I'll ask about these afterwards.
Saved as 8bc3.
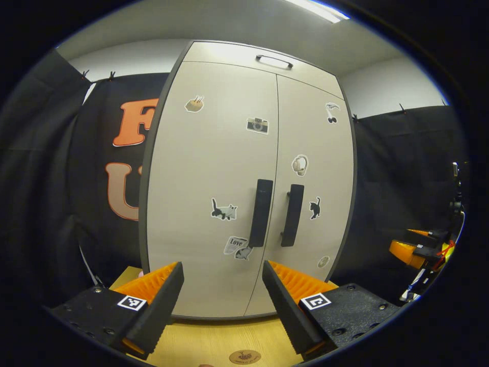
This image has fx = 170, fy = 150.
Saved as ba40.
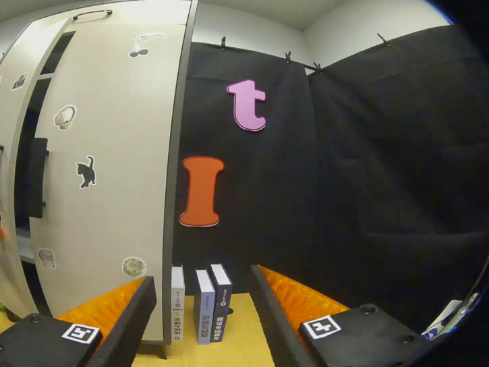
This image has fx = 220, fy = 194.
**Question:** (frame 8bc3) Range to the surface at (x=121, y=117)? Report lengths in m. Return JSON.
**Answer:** {"value_m": 0.618}

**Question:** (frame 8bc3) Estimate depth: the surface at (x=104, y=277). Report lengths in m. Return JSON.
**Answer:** {"value_m": 0.534}

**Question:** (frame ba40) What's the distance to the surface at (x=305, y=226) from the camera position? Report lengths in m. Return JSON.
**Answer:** {"value_m": 1.007}

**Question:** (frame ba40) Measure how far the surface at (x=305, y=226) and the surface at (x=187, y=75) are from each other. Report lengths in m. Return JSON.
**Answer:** {"value_m": 0.988}

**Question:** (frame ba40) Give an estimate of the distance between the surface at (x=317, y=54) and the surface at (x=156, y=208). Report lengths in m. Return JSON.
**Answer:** {"value_m": 1.487}

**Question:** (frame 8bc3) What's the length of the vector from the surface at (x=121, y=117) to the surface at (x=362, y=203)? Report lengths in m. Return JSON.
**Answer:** {"value_m": 1.385}

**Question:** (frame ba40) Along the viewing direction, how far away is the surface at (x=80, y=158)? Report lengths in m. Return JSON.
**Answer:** {"value_m": 0.296}

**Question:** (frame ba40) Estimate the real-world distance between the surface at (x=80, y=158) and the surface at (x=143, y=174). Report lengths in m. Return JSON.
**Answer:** {"value_m": 0.124}

